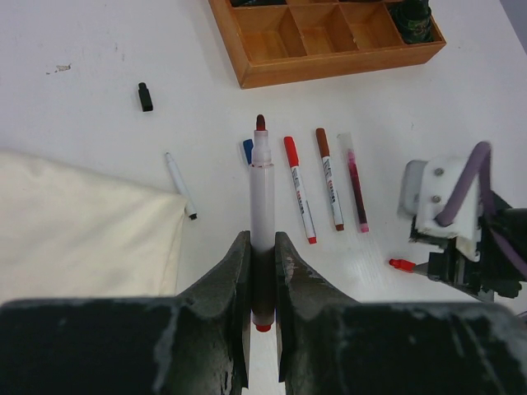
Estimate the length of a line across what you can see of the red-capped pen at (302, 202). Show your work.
Actual size: about 14.2 cm
Endpoints: (287, 136), (312, 244)
Apparent size = sqrt((312 - 287)^2 + (244 - 136)^2) = 111 px
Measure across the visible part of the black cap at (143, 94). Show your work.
Actual size: about 3.7 cm
Endpoints: (140, 82), (148, 111)
Apparent size = sqrt((148 - 140)^2 + (111 - 82)^2) = 30 px
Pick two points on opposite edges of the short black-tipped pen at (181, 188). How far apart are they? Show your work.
Actual size: about 8.5 cm
Endpoints: (166, 152), (195, 219)
Apparent size = sqrt((195 - 166)^2 + (219 - 152)^2) = 73 px
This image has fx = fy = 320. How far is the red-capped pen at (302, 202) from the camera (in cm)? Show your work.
Distance from the camera = focal length * actual size / apparent size = 320 * 14.2 / 111 = 40.9 cm
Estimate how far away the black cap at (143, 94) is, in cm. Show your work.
Distance from the camera = focal length * actual size / apparent size = 320 * 3.7 / 30 = 39.5 cm
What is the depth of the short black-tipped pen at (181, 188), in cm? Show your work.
Distance from the camera = focal length * actual size / apparent size = 320 * 8.5 / 73 = 37.3 cm
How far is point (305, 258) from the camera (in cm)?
38.6
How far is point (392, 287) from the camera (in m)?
0.408
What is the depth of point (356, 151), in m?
0.454
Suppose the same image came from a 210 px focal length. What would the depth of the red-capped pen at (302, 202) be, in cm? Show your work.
Distance from the camera = focal length * actual size / apparent size = 210 * 14.2 / 111 = 26.9 cm
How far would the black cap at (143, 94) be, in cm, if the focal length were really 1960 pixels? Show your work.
Distance from the camera = focal length * actual size / apparent size = 1960 * 3.7 / 30 = 241.7 cm
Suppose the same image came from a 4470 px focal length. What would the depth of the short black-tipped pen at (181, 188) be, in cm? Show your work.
Distance from the camera = focal length * actual size / apparent size = 4470 * 8.5 / 73 = 520.5 cm
